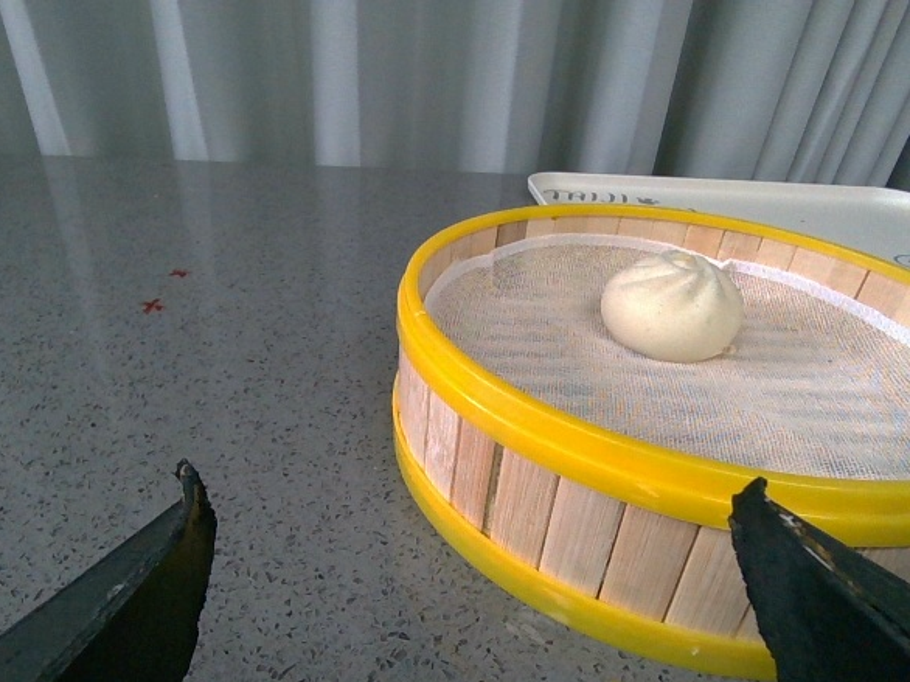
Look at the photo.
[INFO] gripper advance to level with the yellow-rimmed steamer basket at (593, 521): 1.8 inches
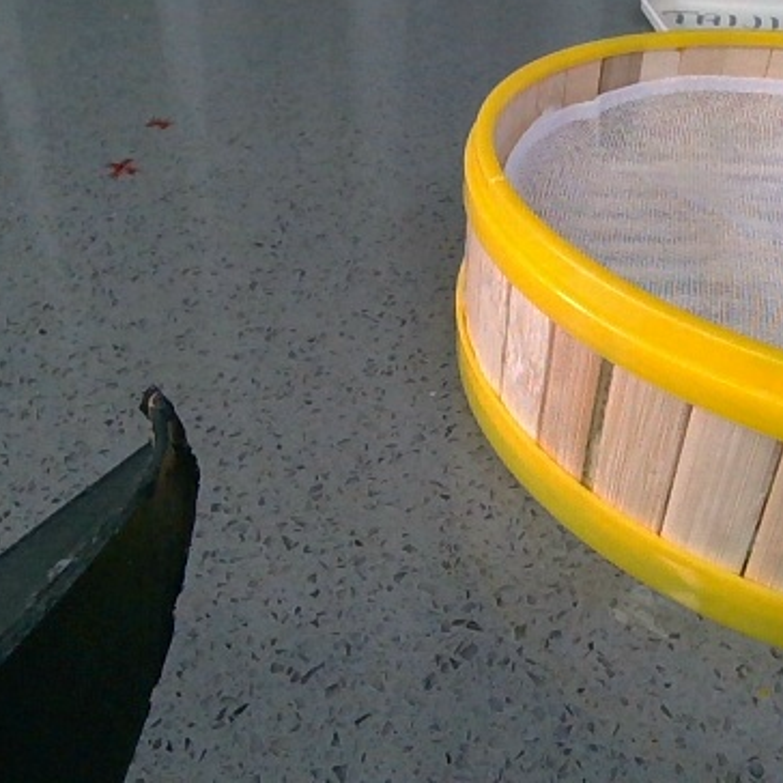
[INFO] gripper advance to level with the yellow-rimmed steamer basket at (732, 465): 1.8 inches
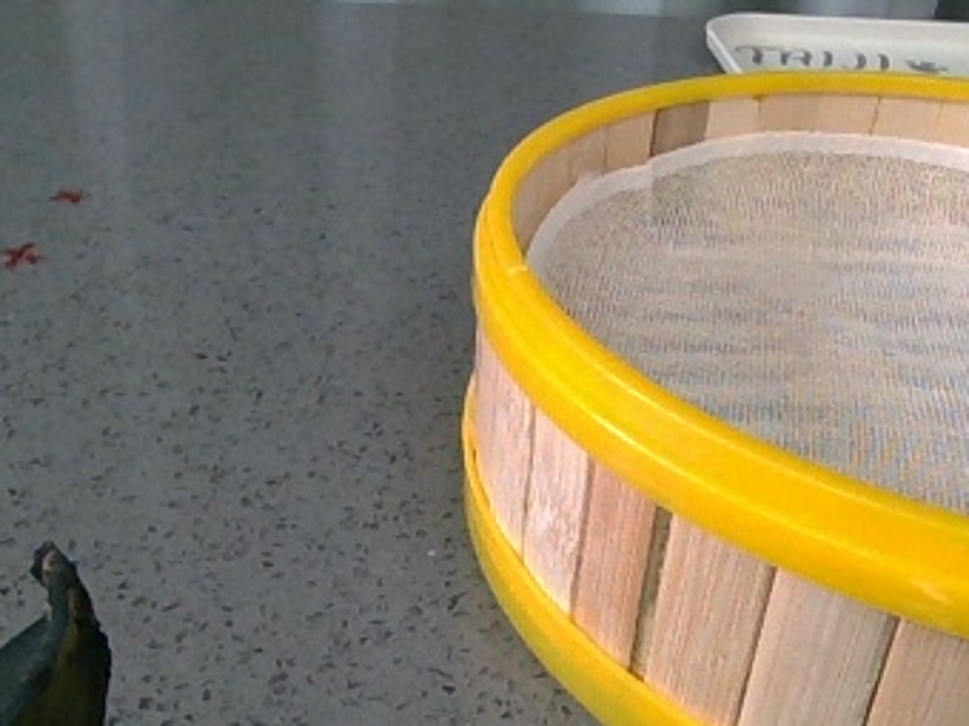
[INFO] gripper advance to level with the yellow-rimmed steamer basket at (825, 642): 1.8 inches
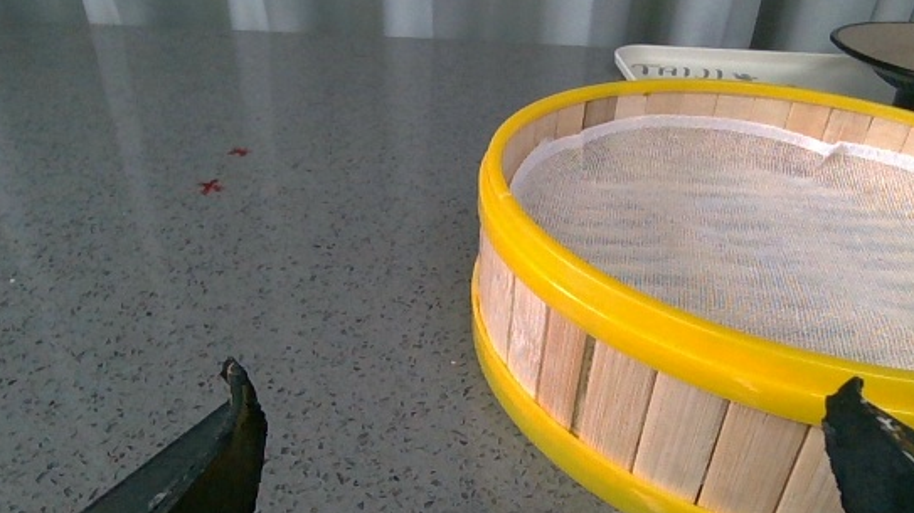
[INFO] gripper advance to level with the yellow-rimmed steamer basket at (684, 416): 1.9 inches
